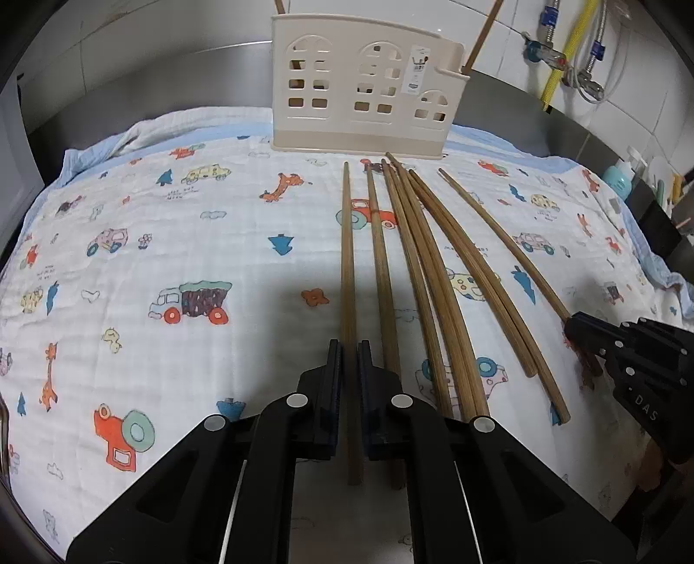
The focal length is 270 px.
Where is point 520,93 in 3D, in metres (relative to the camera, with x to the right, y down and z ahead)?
(0.288, -0.316, 0.297)

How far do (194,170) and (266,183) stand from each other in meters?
0.085

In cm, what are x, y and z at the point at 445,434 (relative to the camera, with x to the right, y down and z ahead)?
(2.7, 4.4, 6.3)

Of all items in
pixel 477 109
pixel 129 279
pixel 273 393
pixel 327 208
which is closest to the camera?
pixel 273 393

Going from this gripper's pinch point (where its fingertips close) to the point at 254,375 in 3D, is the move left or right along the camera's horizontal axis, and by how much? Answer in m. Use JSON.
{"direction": "left", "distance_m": 0.045}

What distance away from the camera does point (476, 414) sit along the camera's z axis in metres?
0.111

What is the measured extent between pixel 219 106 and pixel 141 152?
0.119m

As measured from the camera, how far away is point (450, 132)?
1.098 feet

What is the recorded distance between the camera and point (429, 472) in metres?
0.051

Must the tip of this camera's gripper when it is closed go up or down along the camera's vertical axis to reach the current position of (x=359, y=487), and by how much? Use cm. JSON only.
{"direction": "down", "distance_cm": 5.4}

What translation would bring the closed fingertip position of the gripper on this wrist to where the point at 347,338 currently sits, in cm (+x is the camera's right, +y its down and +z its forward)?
(-0.1, -0.6, 0.2)

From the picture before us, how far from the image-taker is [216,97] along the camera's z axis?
25.2 centimetres

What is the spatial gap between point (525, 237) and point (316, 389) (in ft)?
0.745

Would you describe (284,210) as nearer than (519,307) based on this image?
No

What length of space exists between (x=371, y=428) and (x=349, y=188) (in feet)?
0.603

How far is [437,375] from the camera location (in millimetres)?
123

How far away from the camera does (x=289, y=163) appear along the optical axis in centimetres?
22.7

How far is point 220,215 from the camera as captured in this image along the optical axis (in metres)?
0.176

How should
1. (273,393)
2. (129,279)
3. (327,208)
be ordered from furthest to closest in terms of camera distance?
1. (327,208)
2. (129,279)
3. (273,393)

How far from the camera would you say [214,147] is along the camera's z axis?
24.0cm

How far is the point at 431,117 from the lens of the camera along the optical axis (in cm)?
22.9

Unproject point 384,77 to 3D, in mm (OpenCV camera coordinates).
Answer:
(31, -182, 188)

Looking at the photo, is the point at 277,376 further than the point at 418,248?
No

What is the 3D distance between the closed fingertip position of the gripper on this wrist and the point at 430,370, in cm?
4.3

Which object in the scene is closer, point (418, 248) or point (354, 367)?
point (354, 367)

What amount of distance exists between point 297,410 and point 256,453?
2.2 centimetres

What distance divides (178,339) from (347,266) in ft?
0.350
